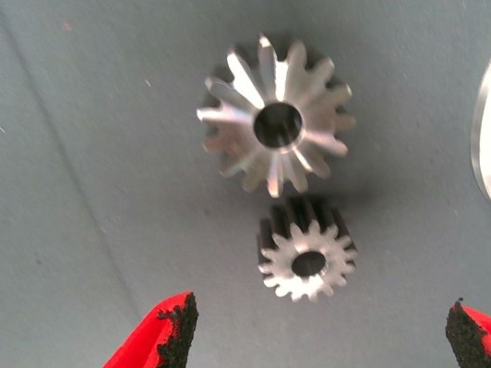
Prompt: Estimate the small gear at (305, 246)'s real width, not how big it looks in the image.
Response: roughly 42 mm

